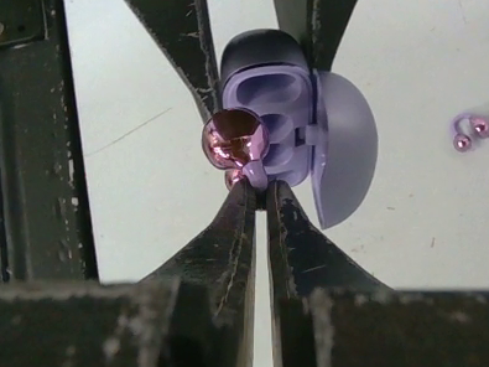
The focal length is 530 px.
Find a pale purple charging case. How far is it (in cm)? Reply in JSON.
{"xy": [308, 103], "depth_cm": 16.2}
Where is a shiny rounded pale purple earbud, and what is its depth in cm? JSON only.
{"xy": [480, 127], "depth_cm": 39.0}
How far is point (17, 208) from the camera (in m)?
0.400
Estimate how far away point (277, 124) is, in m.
0.169
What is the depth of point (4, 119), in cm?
41.4
